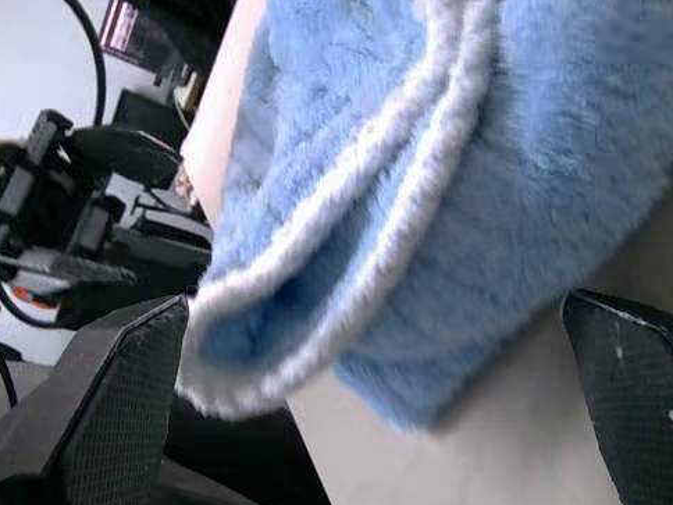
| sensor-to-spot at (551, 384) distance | 10.0 centimetres. |
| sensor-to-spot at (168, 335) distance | 8.8 centimetres. |
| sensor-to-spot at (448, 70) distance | 8.1 centimetres. |
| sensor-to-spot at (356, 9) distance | 11.5 centimetres. |
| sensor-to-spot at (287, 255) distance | 9.5 centimetres. |
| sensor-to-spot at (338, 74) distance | 11.8 centimetres. |
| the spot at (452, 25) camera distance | 8.2 centimetres. |
